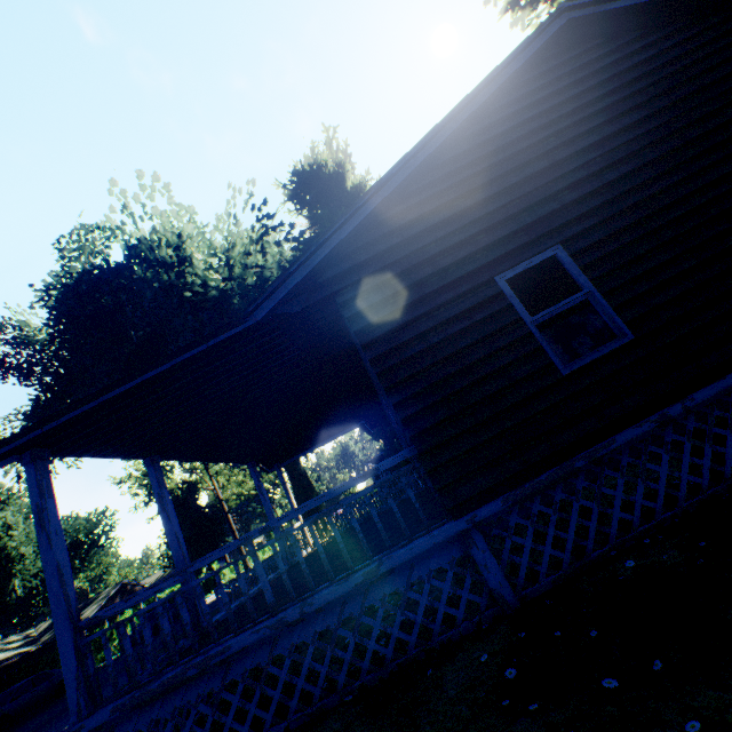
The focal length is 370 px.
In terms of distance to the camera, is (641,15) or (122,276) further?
(122,276)

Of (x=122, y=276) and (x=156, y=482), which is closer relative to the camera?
(x=156, y=482)

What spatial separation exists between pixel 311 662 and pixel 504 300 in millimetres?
5043

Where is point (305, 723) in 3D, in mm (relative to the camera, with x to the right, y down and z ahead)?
(-654, 3891, 3984)

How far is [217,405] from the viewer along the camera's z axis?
273 inches

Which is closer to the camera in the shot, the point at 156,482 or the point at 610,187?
the point at 610,187

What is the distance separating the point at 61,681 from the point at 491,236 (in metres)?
30.2

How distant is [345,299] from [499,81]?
392 cm

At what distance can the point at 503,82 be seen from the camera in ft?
17.7

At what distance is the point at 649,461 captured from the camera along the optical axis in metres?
6.69

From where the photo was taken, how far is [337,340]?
6.86m

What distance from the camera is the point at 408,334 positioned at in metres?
5.03

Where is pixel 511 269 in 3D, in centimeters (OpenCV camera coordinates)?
(203, -135, 509)

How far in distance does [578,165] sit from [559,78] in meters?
1.73

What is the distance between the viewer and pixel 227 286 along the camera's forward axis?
22078mm

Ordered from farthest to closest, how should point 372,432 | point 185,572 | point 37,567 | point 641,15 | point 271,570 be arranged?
point 37,567
point 271,570
point 372,432
point 641,15
point 185,572

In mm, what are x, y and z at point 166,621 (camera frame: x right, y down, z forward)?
(-2439, 3124, 4473)

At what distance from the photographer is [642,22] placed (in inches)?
230

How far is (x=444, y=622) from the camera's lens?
4555mm

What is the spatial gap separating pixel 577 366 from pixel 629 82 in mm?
4796

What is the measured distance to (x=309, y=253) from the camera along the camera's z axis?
486 cm

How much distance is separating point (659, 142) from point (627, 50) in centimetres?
187

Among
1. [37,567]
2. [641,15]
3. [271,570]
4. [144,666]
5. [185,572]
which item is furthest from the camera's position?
[37,567]
